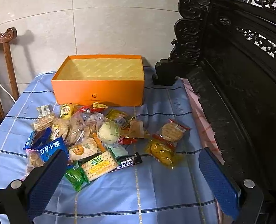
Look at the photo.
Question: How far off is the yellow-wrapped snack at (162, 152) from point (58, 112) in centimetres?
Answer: 40.3

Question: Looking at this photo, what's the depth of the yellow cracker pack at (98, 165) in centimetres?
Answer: 39.4

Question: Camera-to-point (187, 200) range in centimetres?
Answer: 36.5

